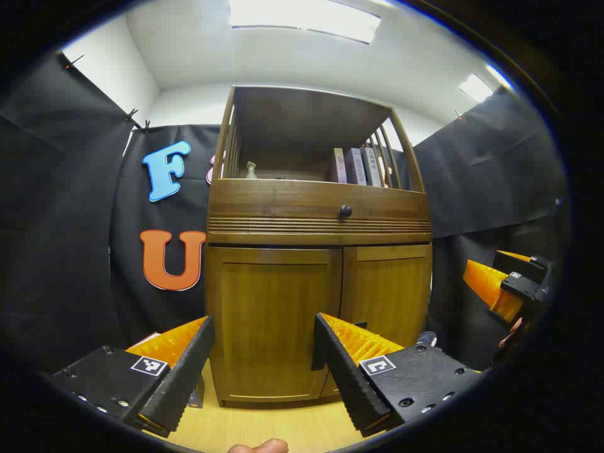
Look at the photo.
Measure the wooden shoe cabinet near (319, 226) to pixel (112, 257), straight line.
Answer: 82.4cm
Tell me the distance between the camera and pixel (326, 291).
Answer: 39.1cm
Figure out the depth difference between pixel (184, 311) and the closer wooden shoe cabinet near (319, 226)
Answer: 24.8cm
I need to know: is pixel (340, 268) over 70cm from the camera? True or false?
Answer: false
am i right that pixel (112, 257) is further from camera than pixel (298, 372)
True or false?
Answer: true
